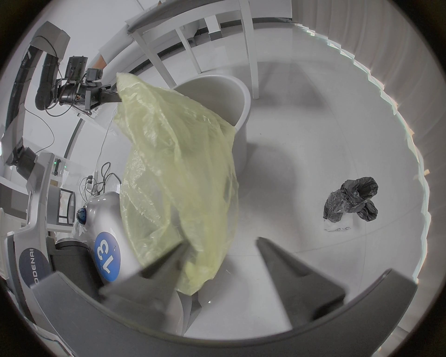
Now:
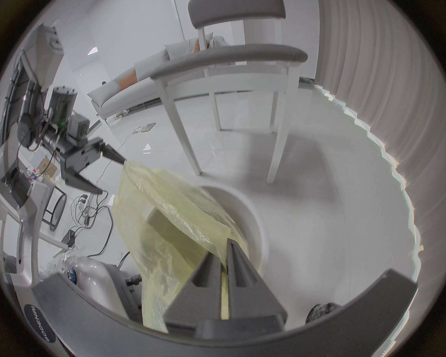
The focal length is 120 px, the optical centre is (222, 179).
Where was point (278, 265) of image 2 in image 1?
[279, 163]
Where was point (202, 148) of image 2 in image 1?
hidden
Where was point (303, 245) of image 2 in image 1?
[300, 142]
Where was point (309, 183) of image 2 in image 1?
[294, 94]
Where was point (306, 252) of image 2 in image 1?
[304, 149]
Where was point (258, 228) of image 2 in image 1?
[236, 87]
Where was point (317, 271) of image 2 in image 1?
[320, 166]
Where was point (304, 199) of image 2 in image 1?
[292, 106]
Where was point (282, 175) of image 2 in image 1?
[266, 91]
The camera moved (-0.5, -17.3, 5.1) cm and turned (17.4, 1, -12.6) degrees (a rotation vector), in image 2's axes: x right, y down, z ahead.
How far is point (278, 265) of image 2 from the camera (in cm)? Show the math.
In image 1: (279, 163)
Lens distortion: too large to triangulate
Depth: about 30.8 cm
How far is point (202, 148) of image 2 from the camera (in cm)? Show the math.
In image 1: hidden, so can't triangulate
Depth: about 68.2 cm
